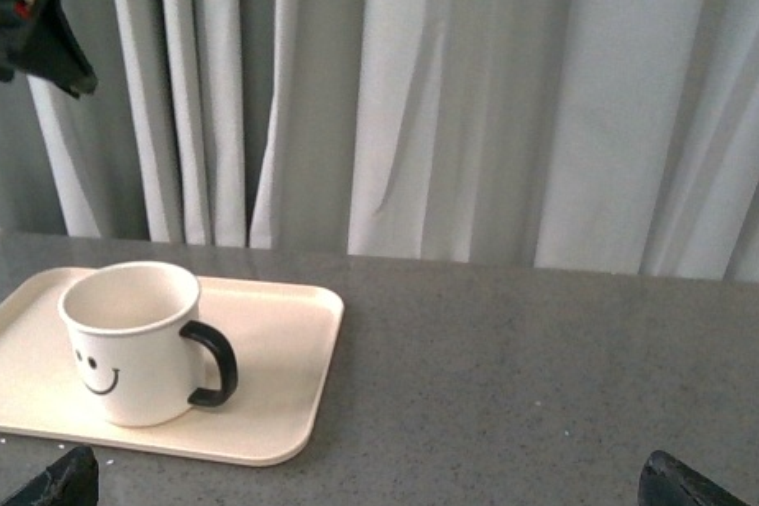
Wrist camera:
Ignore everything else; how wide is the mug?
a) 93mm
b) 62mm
a)

